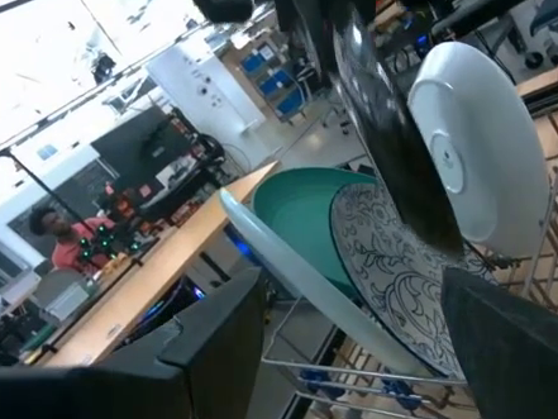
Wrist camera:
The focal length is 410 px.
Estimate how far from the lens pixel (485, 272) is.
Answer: Estimated at 440mm.
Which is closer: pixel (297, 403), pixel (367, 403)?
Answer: Pixel (367, 403), it seems.
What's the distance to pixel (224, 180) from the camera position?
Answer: 3202mm.
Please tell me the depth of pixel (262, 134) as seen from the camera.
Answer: The depth is 5132mm.
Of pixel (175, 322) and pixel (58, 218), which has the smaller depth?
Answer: Pixel (175, 322) is closest.
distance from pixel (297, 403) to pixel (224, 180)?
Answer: roughly 2766mm
